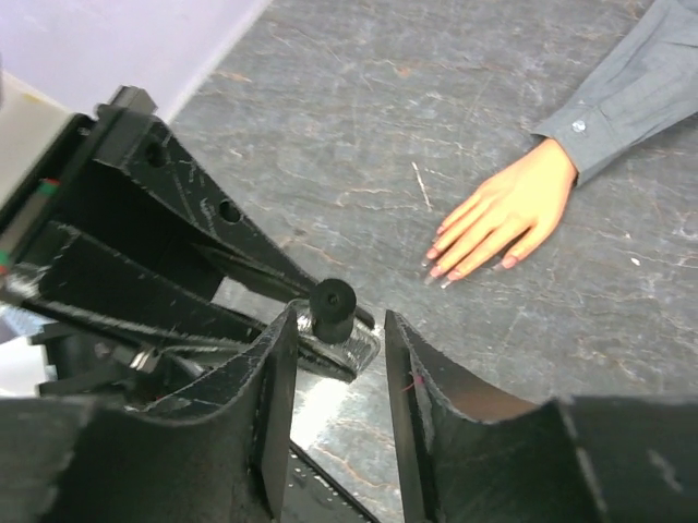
Query: State whether the grey sleeve appears left or right of the gripper.
Result: right
Query: Determine the axial distance between the fingertips and the grey sleeve. I need it in inches. Just the number.
Result: 12.4
